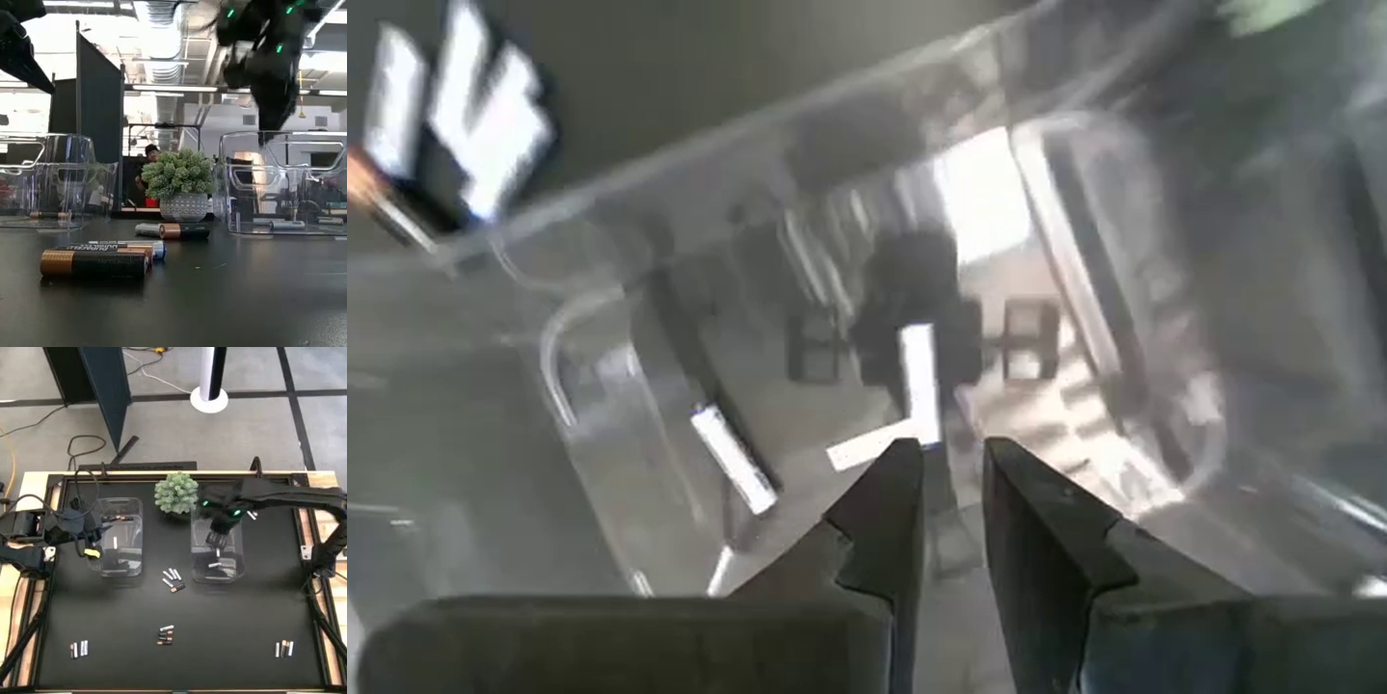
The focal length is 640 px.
What forward advance puts the fingertips level with the pale battery located at (918, 375), in cm? Number only.
11.8
